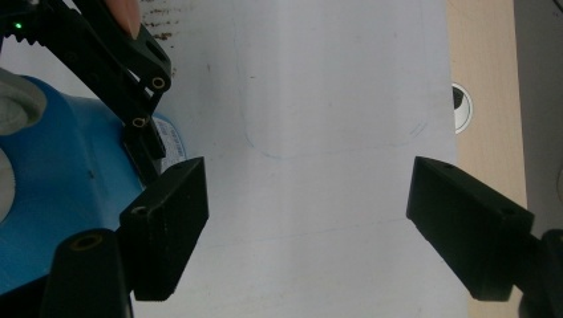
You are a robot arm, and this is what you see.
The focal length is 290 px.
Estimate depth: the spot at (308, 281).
approximately 26.9 cm
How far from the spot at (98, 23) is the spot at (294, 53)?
approximately 18.4 cm
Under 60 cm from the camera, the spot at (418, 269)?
yes
